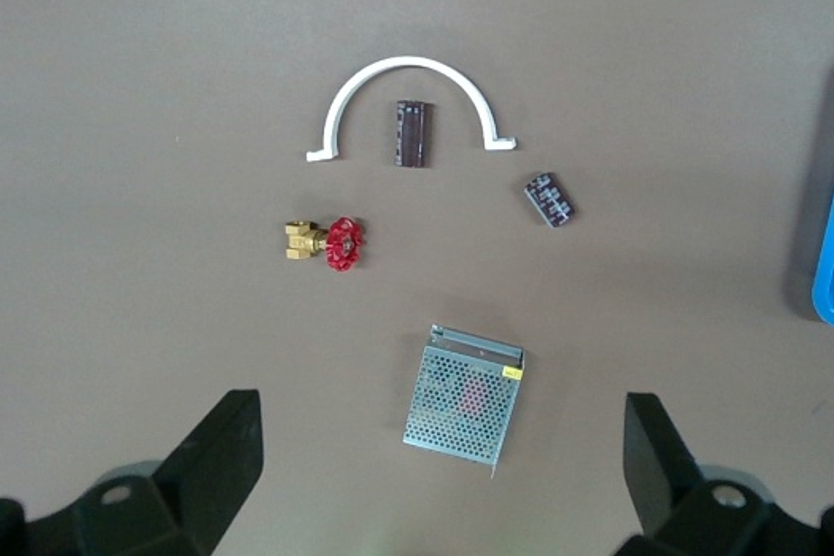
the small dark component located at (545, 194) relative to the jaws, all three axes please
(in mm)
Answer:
right by 69, up by 26, forward by 416
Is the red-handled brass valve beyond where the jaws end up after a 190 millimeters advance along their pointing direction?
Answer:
Yes
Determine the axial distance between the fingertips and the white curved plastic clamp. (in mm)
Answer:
417
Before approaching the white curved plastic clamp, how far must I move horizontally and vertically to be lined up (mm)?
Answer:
right by 20, up by 73
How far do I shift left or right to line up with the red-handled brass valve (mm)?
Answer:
left by 125
